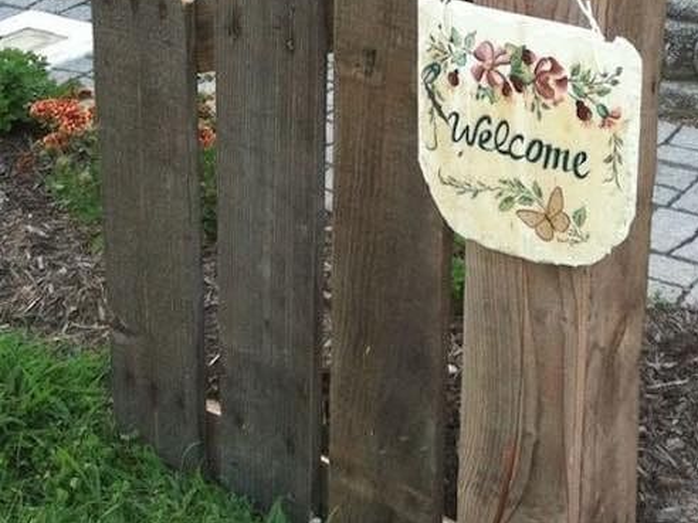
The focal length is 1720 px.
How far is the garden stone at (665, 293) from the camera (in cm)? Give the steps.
Edge pixels: (647, 292), (681, 292)
Physical size ≈ 7.9 cm
Size in pixels = 681 - 647 = 34 px
Depth = focal length · physical size / size in pixels = 1720 · 7.9 / 34 = 399.6 cm
